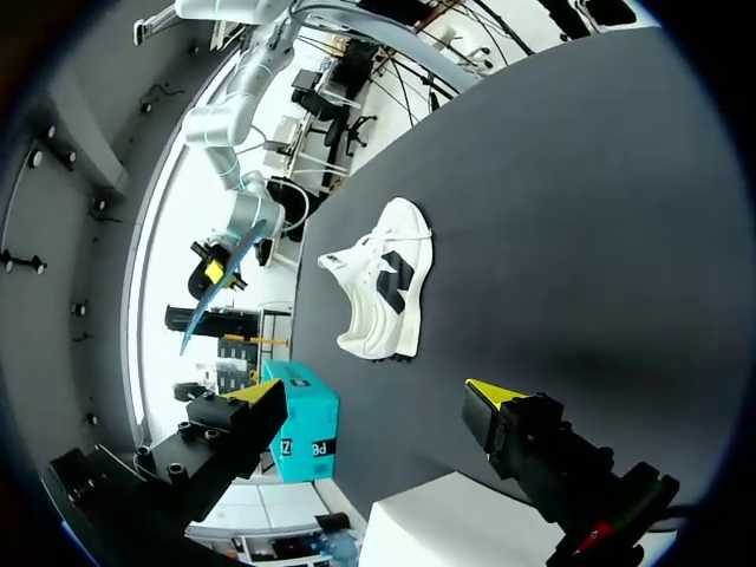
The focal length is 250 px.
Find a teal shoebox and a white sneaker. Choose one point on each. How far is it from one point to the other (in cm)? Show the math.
Teal shoebox: pixel (302, 449), depth ≈ 55.4 cm
White sneaker: pixel (382, 272), depth ≈ 38.8 cm
Difference across the image ≈ 50.3 cm
Depth difference = 55.4 - 38.8 = 16.6 cm
Total distance = √(difference across the image² + depth difference²) = √(50.3² + 16.6²) = 53.0 cm
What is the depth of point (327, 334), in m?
0.751
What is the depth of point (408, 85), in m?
2.106
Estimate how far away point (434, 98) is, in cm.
89.6
